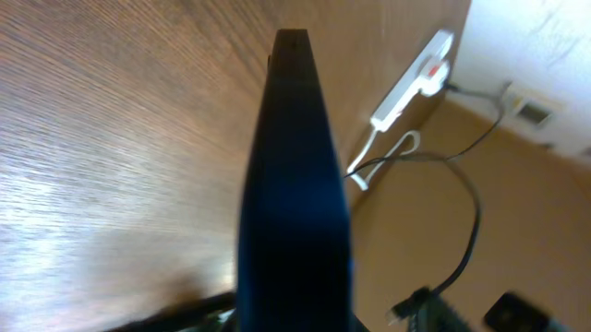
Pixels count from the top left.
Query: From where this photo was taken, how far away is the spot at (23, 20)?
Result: About 0.134m from the camera.
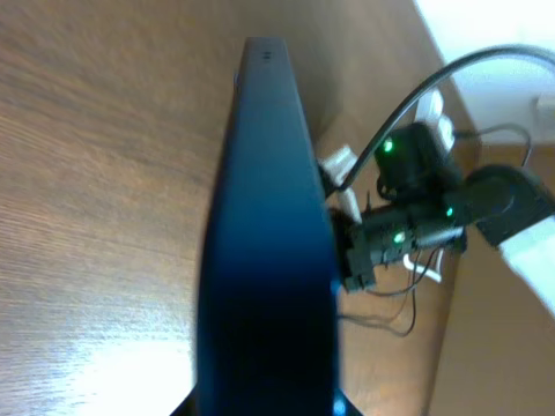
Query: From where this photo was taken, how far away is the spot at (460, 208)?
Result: About 0.344m from the camera.
